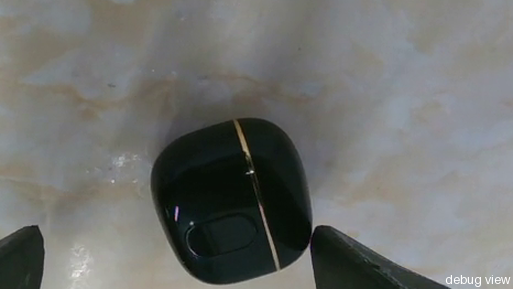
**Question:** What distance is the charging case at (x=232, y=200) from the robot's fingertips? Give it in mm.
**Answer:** 25 mm in a straight line.

